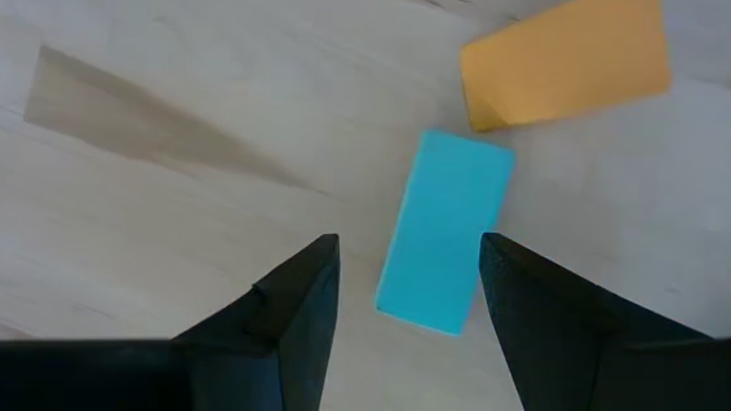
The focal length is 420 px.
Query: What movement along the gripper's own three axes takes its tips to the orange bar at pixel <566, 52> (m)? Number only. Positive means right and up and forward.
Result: (0.042, 0.050, 0.024)
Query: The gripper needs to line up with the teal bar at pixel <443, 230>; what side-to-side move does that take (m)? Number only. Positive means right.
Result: 0.010
